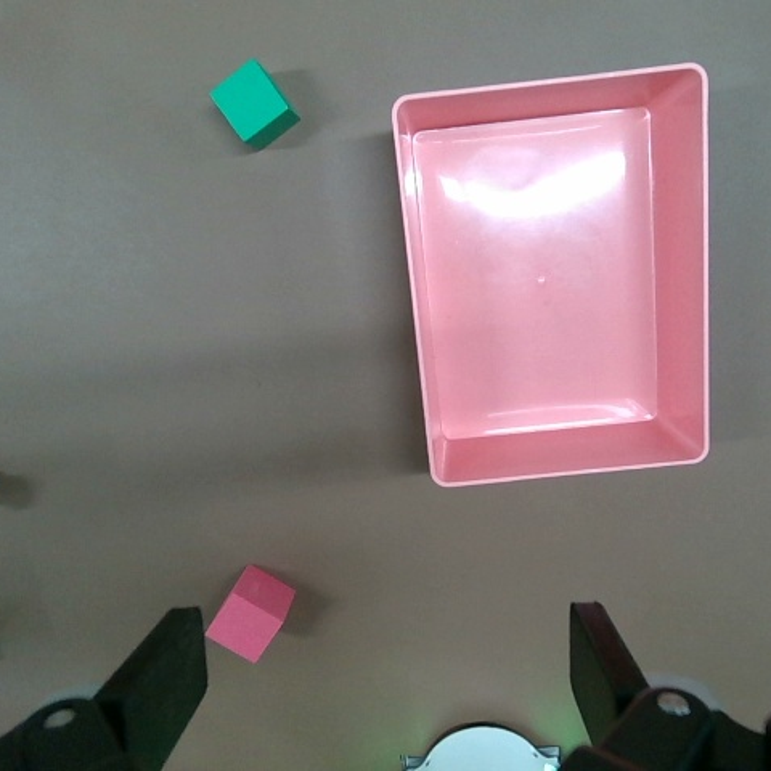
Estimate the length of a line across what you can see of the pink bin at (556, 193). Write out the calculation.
True size ≈ 32.3 cm
Edge pixels: (547, 81), (588, 471)
Apparent size = √((588 − 547)² + (471 − 81)²) = 392 px
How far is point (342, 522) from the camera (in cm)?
66.2
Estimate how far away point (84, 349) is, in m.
0.621
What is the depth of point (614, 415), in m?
0.628
